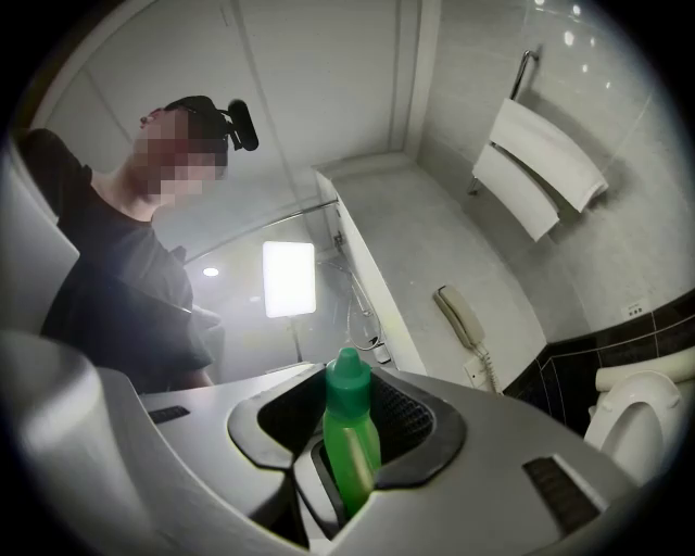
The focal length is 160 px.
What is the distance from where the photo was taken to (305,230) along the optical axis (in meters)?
1.266

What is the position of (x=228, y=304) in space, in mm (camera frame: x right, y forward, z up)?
(-1206, 1420, -231)

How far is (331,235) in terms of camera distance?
1.327m

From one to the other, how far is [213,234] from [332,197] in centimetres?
86.2

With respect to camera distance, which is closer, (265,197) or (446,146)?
(446,146)

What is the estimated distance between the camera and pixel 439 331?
0.494 m

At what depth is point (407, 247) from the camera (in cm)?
63.4

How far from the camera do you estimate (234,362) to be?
1.198 meters

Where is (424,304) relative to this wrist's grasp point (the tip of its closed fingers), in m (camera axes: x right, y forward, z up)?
(0.265, 0.429, -0.027)

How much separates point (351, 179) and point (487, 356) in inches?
39.93

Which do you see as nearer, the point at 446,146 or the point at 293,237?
the point at 446,146

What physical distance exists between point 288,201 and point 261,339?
1109mm

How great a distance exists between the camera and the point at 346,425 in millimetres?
94

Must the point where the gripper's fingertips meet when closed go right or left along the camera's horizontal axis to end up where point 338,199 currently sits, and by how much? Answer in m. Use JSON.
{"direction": "left", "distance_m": 0.051}

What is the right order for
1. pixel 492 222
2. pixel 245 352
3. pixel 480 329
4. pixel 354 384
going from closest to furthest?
pixel 354 384 → pixel 480 329 → pixel 492 222 → pixel 245 352

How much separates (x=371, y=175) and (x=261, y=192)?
0.656 m

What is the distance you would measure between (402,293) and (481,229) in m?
0.543

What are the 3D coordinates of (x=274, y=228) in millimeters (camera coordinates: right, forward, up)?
(-551, 1114, 388)

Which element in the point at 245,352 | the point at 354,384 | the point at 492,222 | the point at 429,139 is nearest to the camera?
the point at 354,384

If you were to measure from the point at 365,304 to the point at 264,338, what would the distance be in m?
0.905

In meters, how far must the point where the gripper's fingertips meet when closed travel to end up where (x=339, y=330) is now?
0.988

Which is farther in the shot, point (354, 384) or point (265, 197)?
point (265, 197)

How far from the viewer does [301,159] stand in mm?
743

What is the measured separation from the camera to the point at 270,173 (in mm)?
750

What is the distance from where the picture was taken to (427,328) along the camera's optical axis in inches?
19.81

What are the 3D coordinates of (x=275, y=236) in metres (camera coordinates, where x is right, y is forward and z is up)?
(-0.575, 1.190, 0.352)

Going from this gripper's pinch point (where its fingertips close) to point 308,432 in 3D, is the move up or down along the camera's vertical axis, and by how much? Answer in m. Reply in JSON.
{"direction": "down", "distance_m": 0.039}
